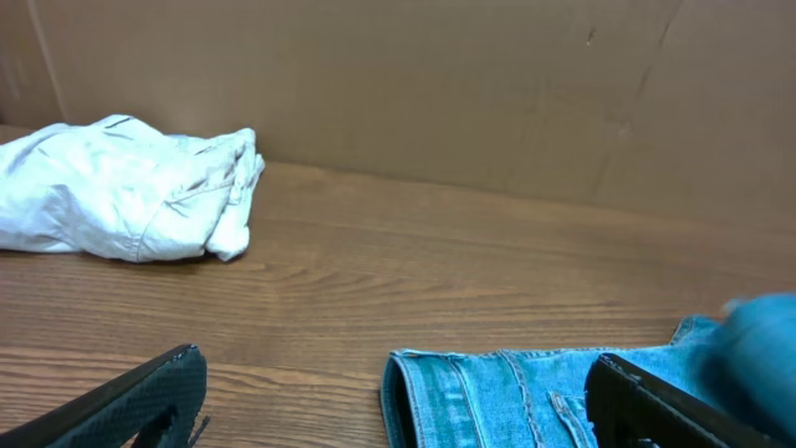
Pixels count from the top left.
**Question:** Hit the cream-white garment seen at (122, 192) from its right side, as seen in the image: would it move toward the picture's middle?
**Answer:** no

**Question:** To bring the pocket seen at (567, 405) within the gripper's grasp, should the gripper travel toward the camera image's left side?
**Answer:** no

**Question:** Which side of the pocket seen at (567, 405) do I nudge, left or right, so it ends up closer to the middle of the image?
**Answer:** right

